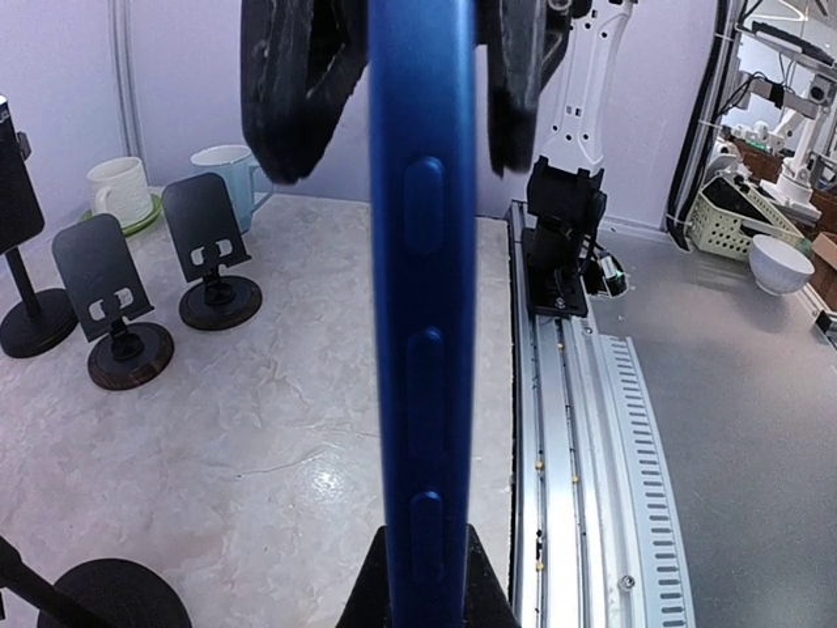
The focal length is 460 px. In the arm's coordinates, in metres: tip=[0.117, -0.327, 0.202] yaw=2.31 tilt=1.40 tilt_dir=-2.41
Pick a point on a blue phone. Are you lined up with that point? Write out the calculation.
Blue phone: at (420, 38)
Where the gripper would land, going straight down: (425, 543)
Gap right in the picture ≈ -0.007 m
Gap up in the picture ≈ 0.003 m
Picture right, in the arm's axes = (cos(yaw), sin(yaw)) = (cos(2.31), sin(2.31)) = (-0.674, 0.739)
Picture up, in the arm's axes = (-sin(yaw), cos(yaw)) = (-0.739, -0.674)
Move = gap right × picture right + gap up × picture up = -0.007 × (-0.674, 0.739) + 0.003 × (-0.739, -0.674) = (0.003, -0.007) m
Goal = tip + move = (0.117, -0.327) + (0.003, -0.007) = (0.120, -0.334) m
Distance to move = √(0.003² + (-0.007)²) = 0.008 m
Lined up (within 0.02 m)? 0.008 < 0.02, so yes
